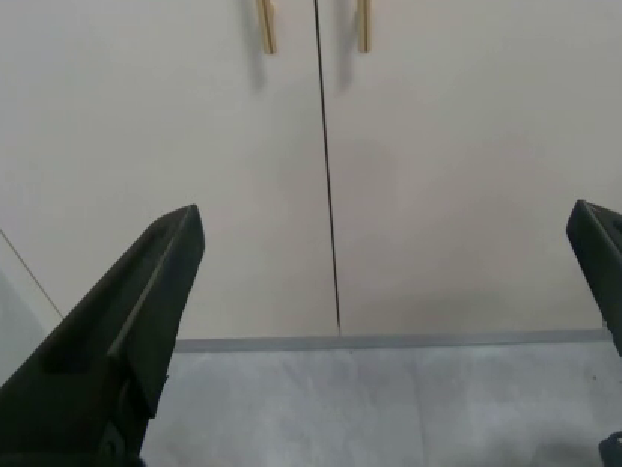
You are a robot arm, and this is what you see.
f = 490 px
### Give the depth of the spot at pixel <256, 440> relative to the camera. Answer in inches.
29.5in

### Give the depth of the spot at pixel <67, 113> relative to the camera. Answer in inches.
19.3in

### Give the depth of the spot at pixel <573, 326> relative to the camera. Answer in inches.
27.9in

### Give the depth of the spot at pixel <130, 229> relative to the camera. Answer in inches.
23.6in

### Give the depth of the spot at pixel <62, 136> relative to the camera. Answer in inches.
20.0in

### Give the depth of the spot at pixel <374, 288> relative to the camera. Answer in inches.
26.0in

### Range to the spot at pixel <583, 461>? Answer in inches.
26.7in

